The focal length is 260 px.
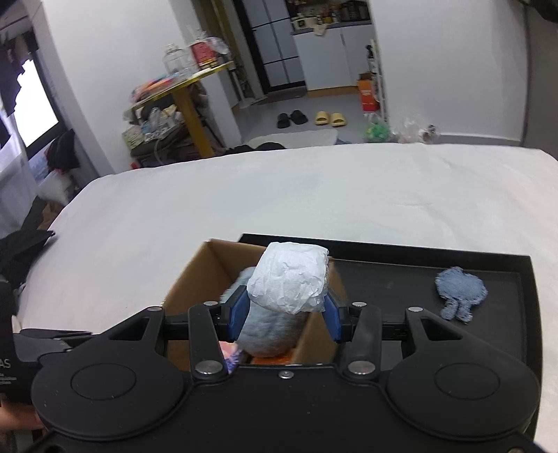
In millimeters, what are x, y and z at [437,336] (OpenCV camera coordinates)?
(52, 36, 73)

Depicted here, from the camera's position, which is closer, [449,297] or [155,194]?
[449,297]

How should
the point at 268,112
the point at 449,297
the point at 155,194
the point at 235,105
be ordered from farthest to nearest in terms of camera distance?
the point at 235,105
the point at 268,112
the point at 155,194
the point at 449,297

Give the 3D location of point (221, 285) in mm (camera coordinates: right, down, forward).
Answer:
(-75, 65, 303)

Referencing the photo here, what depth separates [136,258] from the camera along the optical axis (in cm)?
48.3

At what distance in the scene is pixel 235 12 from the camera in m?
2.275

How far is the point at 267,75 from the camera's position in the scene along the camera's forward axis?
9.395 feet

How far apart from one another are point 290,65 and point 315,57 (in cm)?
65.9

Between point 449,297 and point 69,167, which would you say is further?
point 69,167

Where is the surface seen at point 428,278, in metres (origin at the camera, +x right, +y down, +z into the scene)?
(0.175, 0.057, 0.280)

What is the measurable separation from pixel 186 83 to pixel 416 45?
3.689ft

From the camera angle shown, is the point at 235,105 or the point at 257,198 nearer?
the point at 257,198

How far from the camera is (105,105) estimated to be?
4.000ft

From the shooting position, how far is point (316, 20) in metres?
1.937

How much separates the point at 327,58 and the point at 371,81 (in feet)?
2.310

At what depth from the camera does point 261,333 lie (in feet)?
0.659

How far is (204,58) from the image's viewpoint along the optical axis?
89.0 cm

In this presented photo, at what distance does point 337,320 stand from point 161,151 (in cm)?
149.1

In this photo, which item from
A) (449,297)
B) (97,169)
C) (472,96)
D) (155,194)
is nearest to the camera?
(449,297)

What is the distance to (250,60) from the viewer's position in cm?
270.7

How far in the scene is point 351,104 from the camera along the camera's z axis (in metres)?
2.039

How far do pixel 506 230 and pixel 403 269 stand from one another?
20.0 centimetres

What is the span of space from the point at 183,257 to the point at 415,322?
0.433m
